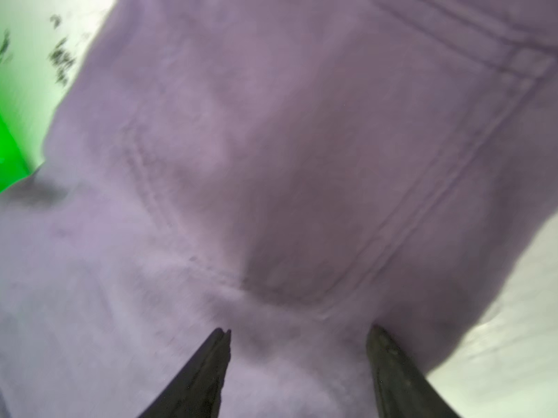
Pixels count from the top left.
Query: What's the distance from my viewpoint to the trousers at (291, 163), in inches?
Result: approximately 4.0 inches
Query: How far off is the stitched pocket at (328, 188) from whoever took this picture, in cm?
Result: approximately 10.0 centimeters
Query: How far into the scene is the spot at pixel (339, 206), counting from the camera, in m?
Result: approximately 0.099 meters
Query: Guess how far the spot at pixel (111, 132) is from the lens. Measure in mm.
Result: approximately 115 millimeters
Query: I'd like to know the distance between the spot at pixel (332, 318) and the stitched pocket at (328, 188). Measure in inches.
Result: approximately 2.1 inches
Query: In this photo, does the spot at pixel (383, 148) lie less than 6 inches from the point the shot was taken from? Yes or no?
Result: yes
